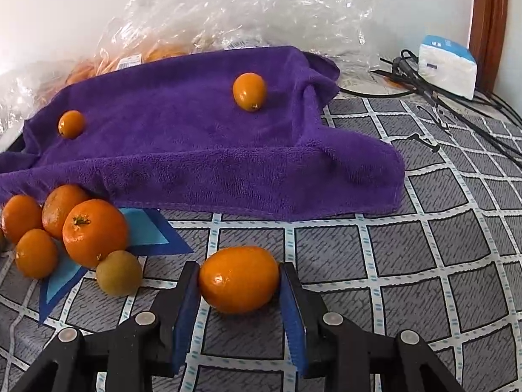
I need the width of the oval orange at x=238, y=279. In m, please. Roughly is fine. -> about 0.03 m
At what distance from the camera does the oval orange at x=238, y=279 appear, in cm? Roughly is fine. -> about 10 cm
